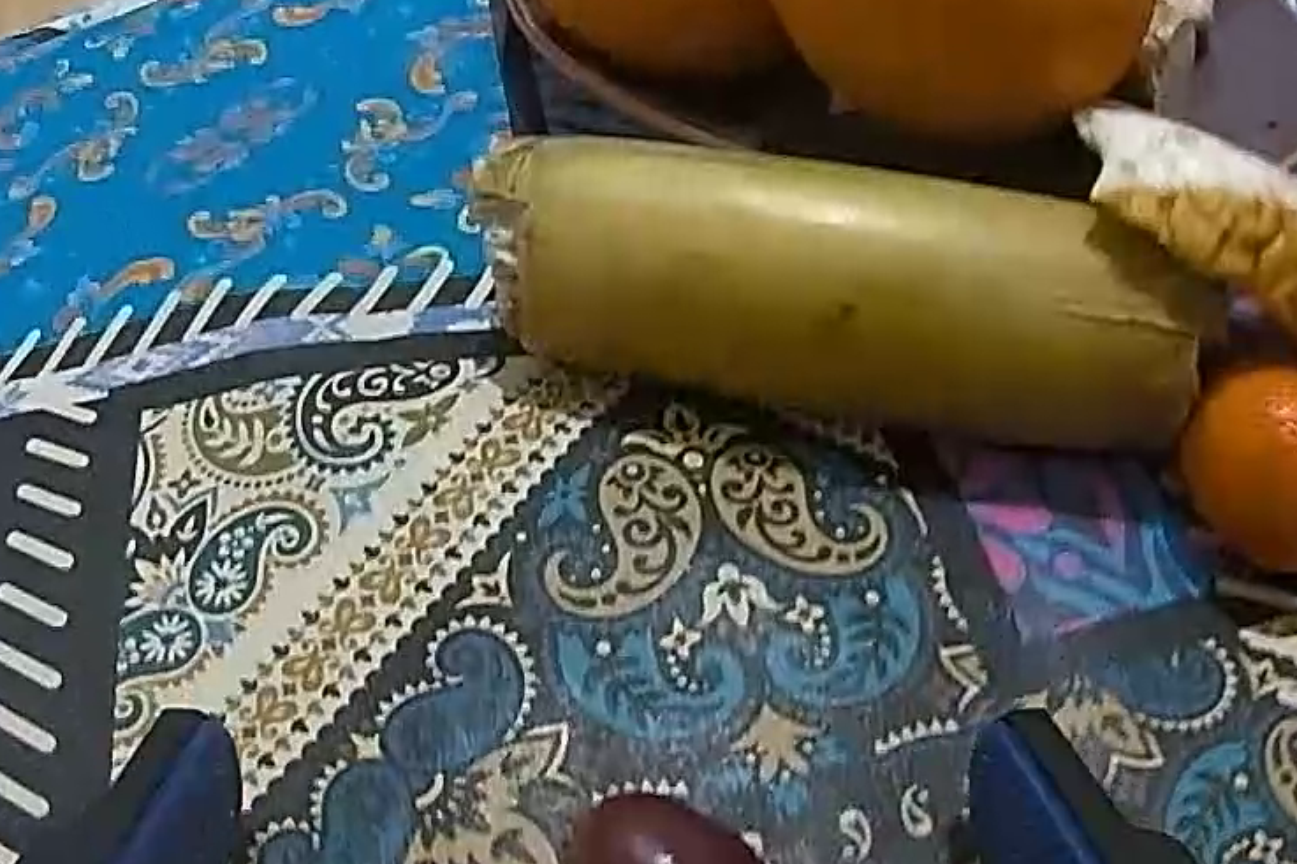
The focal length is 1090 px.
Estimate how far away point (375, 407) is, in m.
0.17
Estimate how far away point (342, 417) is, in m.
0.17
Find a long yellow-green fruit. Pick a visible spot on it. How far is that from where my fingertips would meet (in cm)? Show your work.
Where the fingertips would meet: pixel (604, 718), depth ~ 13.1 cm
Long yellow-green fruit: pixel (784, 282), depth ~ 14.7 cm
Forward = object depth - fingertip depth = 14.7 - 13.1 = 1.6 cm
Right of the fingertips ~ 2.5 cm
Down from the fingertips ~ -5.6 cm
Distance = sqrt(forward**2 + right**2 + down**2) = sqrt(1.6**2 + 2.5**2 + (-5.6)**2) = 6.3 cm
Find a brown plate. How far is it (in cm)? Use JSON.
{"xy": [1253, 76], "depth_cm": 21.2}
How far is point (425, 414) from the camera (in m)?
0.17
